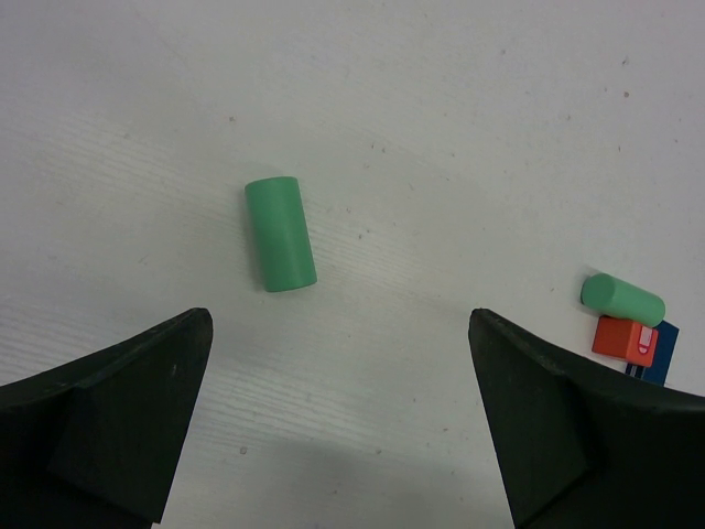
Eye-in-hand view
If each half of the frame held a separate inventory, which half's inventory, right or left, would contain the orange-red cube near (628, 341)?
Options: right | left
right
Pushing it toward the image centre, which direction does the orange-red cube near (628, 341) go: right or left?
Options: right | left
left
